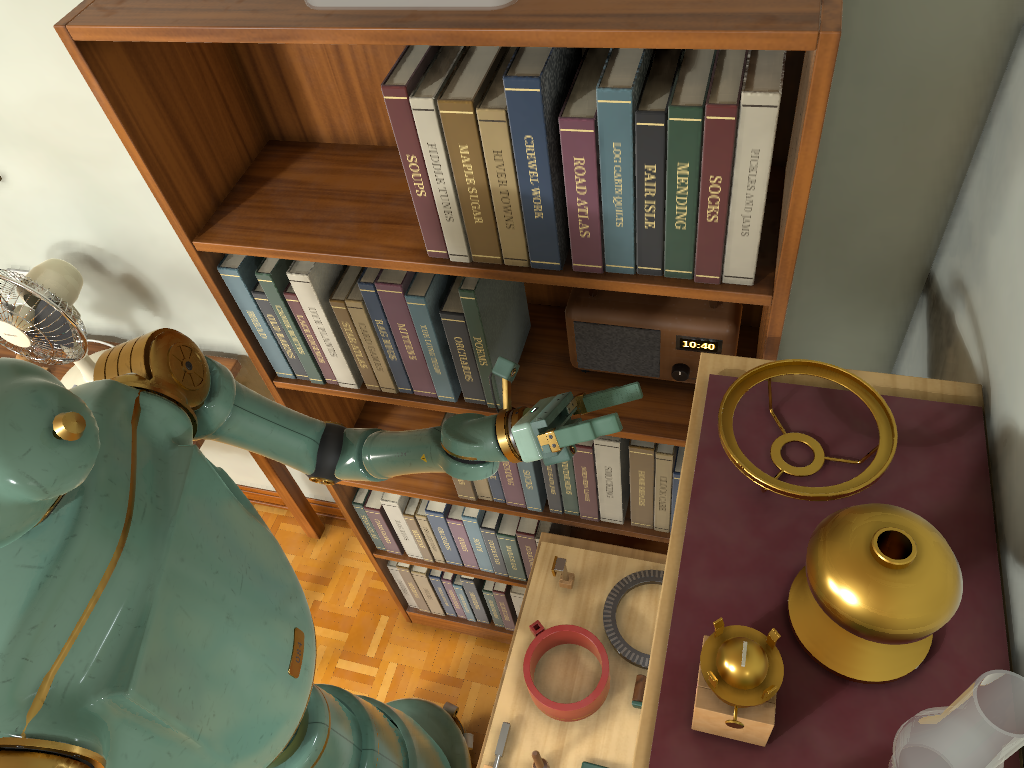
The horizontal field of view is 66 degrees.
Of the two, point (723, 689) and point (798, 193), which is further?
point (798, 193)

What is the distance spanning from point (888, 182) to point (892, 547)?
646 millimetres

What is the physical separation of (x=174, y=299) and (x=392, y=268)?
0.932m

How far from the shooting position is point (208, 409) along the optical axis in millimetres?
958

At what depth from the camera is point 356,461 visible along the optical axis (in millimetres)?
1121

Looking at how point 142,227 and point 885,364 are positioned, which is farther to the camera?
point 142,227

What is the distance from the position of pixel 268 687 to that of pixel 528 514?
678mm

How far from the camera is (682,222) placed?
88.9 centimetres

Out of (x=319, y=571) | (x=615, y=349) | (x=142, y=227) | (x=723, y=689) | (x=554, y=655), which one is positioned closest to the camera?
(x=723, y=689)

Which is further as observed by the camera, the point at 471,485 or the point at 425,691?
the point at 425,691

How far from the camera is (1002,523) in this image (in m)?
0.743

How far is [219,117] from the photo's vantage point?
115.8 centimetres

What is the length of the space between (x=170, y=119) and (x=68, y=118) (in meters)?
0.497

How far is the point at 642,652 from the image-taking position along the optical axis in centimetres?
131.3

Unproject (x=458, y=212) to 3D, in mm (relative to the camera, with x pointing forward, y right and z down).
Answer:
(961, -65, -210)

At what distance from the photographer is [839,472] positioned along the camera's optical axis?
79.9 cm

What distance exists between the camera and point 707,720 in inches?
25.01

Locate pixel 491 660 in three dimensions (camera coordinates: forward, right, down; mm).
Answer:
(2113, -55, 743)

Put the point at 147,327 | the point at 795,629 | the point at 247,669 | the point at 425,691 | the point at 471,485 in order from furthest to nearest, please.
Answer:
1. the point at 425,691
2. the point at 147,327
3. the point at 471,485
4. the point at 247,669
5. the point at 795,629

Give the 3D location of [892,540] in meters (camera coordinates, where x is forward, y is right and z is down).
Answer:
(0.619, 0.300, 0.123)

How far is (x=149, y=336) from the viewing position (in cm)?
90.2

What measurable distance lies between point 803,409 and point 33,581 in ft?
2.490

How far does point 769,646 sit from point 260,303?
3.008 feet
